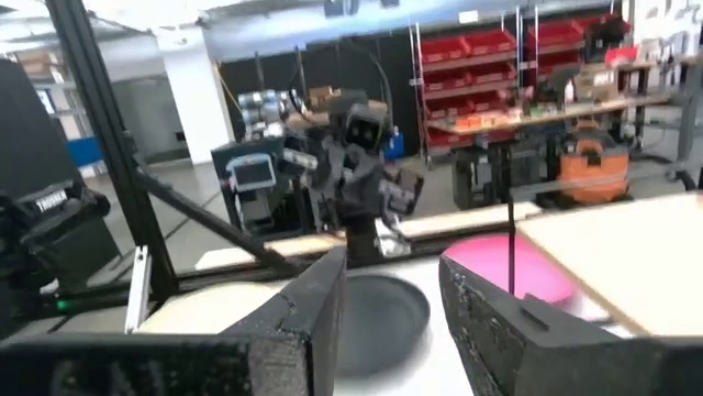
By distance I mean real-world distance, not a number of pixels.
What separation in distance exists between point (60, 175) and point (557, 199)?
12.489 feet

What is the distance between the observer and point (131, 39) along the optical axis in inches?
184.20

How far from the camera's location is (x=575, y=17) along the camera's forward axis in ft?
12.976

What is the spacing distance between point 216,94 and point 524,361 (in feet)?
17.520

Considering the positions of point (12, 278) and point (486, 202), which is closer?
point (12, 278)

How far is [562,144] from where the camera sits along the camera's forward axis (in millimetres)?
2725

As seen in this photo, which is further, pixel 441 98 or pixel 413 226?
pixel 441 98

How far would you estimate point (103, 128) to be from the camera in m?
0.529

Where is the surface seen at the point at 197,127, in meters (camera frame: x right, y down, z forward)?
(-2.171, -1.010, 4.930)

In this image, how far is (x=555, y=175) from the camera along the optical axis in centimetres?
283.2

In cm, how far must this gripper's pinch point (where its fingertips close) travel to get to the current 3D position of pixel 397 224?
65.3

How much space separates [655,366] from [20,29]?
17.472ft

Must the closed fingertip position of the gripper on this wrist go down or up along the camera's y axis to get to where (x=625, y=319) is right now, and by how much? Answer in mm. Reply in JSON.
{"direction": "down", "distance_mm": 56}

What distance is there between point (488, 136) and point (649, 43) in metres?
1.370

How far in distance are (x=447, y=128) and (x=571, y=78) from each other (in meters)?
1.183

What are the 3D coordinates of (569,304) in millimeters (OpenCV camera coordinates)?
(275, 133, 448)

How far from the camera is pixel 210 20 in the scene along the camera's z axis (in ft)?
14.974

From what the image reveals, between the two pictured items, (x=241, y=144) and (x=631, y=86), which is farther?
(x=631, y=86)

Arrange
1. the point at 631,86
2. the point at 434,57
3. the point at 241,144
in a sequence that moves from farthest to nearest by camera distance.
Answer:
1. the point at 434,57
2. the point at 631,86
3. the point at 241,144

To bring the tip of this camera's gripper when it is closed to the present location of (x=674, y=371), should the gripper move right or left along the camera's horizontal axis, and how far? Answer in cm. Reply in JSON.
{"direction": "right", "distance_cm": 2.2}

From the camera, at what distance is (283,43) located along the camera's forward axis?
14.838 feet

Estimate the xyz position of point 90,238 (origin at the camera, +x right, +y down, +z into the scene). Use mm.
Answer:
(-2135, 312, 2863)

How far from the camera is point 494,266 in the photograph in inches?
21.52

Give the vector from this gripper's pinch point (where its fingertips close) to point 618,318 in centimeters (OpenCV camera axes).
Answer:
(15.8, 5.7, 11.4)

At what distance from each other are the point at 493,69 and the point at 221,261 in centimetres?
394.5

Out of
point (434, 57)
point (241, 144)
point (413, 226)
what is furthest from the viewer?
point (434, 57)

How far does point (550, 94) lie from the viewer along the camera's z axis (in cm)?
306.9
